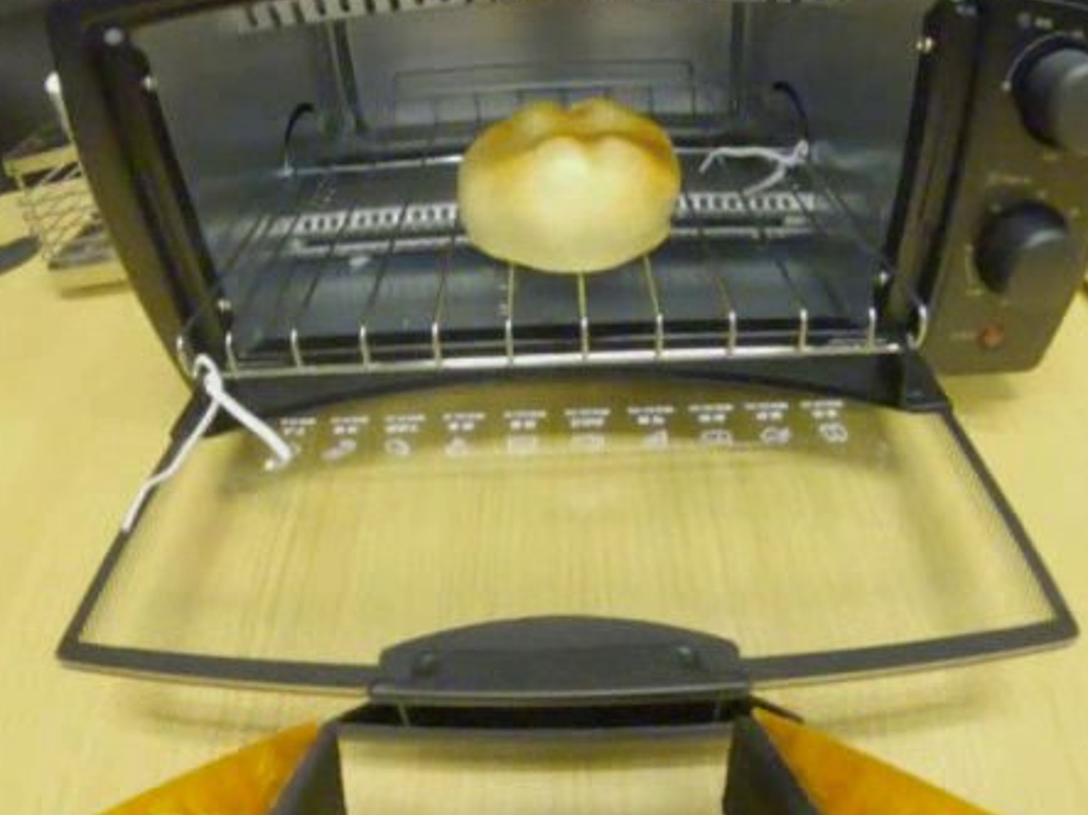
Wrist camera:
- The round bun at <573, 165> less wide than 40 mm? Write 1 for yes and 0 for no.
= 0
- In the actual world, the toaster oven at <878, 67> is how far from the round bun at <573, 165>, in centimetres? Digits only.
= 11.3
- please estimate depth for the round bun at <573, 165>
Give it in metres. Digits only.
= 0.212
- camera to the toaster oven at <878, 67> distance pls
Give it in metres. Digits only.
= 0.215
